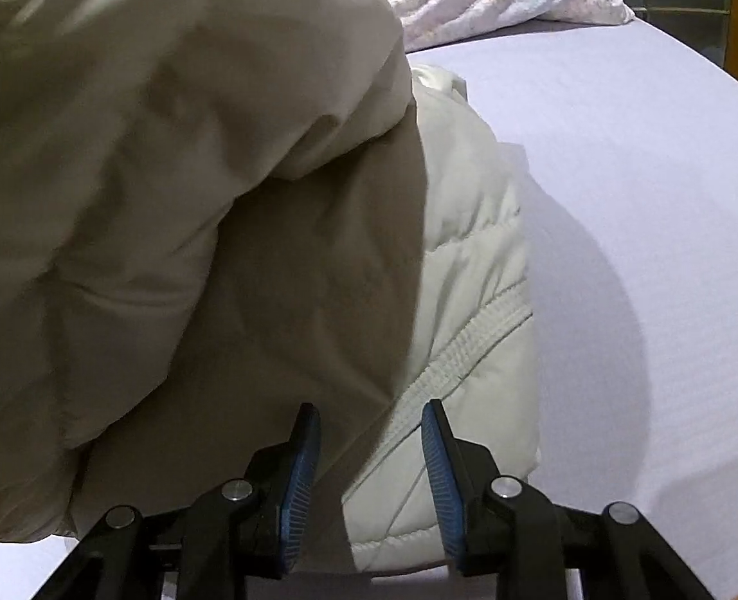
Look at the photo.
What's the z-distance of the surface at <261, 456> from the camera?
roughly 8.8 cm
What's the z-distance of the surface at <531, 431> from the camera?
roughly 12.2 cm
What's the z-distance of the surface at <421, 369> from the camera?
roughly 12.2 cm
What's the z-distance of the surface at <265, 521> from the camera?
roughly 6.6 cm
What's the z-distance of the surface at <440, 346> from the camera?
roughly 12.4 cm
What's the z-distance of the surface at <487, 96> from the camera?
roughly 30.1 cm
